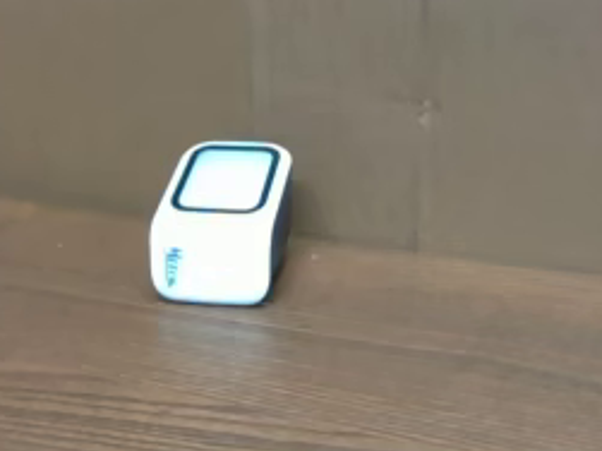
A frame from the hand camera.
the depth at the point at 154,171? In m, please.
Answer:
0.734 meters
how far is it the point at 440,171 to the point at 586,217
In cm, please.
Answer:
11.7 centimeters
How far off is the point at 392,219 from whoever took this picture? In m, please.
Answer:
0.656 meters
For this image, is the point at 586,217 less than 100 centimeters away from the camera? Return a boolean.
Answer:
true
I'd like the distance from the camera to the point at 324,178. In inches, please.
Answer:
26.3 inches
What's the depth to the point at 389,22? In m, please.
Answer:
0.602 meters
